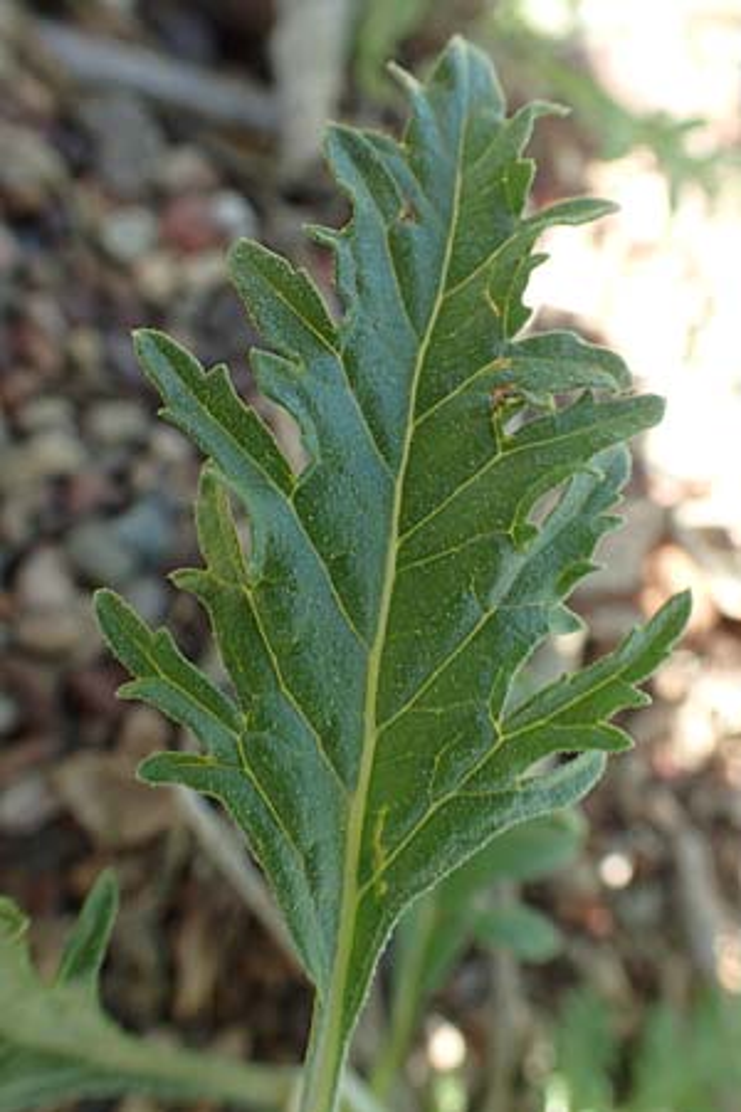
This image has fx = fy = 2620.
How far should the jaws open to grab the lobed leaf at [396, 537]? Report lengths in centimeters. about 3.6 centimeters
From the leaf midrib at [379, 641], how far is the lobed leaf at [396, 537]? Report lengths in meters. about 0.008 meters
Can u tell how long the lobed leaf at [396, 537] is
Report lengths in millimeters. about 79 millimeters
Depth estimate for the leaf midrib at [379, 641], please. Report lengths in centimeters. about 19.5 centimeters
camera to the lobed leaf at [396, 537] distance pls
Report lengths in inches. about 7.6 inches
